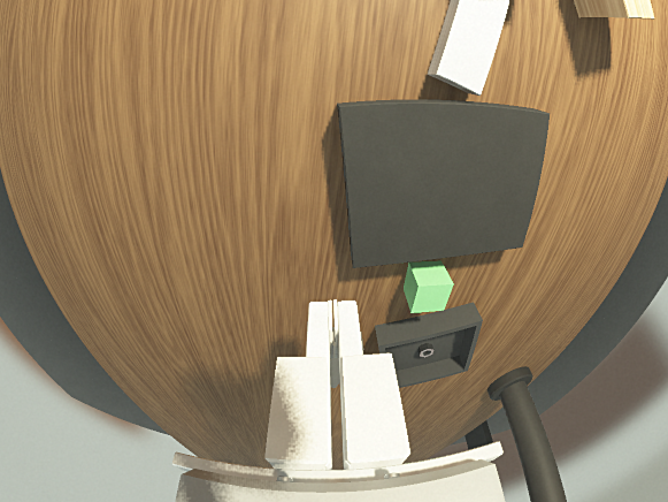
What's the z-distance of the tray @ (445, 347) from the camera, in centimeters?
The tray @ (445, 347) sits about 29.6 centimeters away.
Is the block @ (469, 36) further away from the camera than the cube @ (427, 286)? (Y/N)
N
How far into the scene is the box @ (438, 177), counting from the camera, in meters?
About 0.158 meters from the camera.
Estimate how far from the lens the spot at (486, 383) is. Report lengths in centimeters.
Somewhere near 38.9 centimeters.
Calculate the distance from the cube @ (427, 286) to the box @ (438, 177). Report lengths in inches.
~3.2 inches
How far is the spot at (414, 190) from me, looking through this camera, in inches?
The spot at (414, 190) sits about 6.4 inches away.
